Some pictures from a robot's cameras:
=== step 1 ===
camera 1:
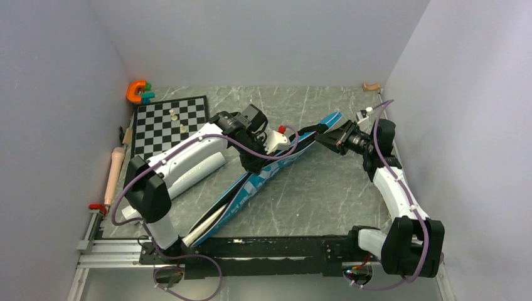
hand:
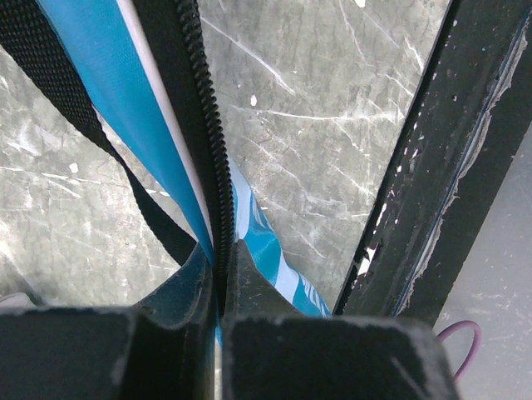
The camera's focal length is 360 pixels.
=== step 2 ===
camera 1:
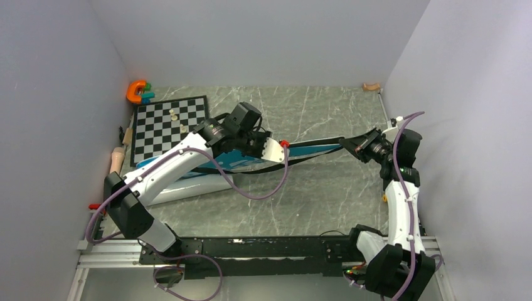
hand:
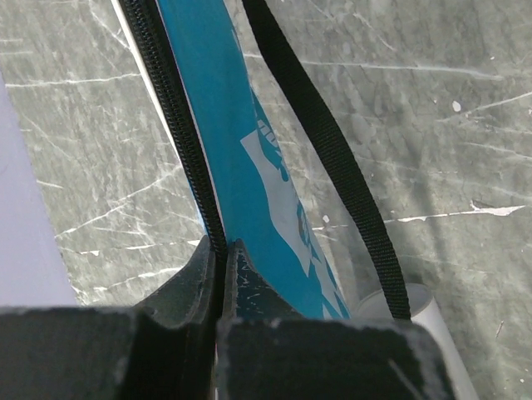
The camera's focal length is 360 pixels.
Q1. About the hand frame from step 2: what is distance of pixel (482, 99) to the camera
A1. Approx. 275 millimeters.

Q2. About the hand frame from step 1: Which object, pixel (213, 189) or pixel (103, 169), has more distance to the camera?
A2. Pixel (103, 169).

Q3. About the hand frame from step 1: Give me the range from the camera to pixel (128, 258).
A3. Approx. 292 millimeters.

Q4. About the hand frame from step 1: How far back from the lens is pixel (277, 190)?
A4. Approx. 306 millimeters.

